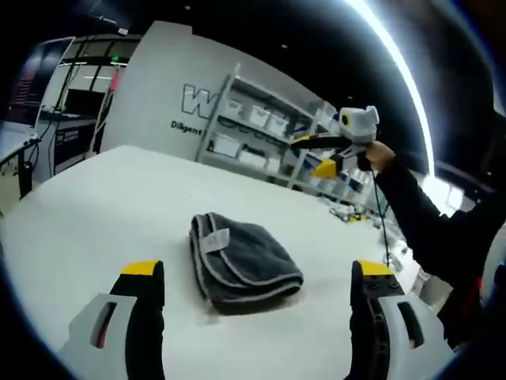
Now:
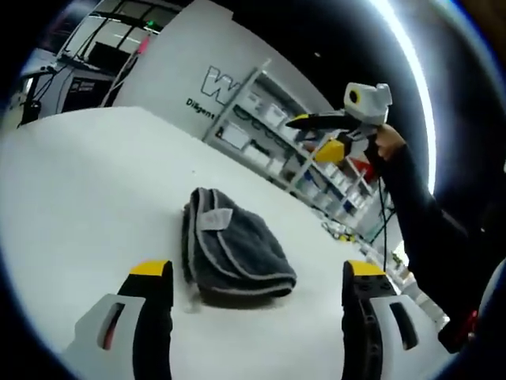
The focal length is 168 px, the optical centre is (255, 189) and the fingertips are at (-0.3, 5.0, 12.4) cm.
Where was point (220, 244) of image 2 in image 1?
[224, 261]
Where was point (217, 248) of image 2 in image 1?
[222, 265]
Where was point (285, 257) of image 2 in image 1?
[289, 258]
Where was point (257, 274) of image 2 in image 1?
[261, 280]
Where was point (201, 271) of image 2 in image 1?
[211, 288]
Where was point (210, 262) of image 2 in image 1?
[216, 280]
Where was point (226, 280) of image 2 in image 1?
[234, 291]
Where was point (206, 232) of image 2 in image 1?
[209, 254]
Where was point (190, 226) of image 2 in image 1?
[195, 251]
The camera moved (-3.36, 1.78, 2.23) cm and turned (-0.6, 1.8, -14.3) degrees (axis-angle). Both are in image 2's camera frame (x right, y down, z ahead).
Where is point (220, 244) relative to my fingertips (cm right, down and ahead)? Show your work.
In image 1: (224, 261)
Lens distortion: too large to triangulate
Depth by eye ≈ 21.1 cm
Right of the camera ≈ -4.7 cm
Down from the camera ≈ 7.2 cm
Offset = (right, down, depth) − fingertips = (-4.7, 7.2, 21.1) − (-0.3, 5.0, 12.4) = (-4.4, 2.2, 8.7) cm
Between the fingers? no
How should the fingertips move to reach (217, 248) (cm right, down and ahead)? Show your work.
In image 1: (222, 265)
Lens distortion: too large to triangulate
Depth by eye ≈ 20.0 cm
Right of the camera ≈ -4.9 cm
Down from the camera ≈ 7.4 cm
Offset = (right, down, depth) − fingertips = (-4.9, 7.4, 20.0) − (-0.3, 5.0, 12.4) = (-4.6, 2.4, 7.6) cm
Between the fingers? no
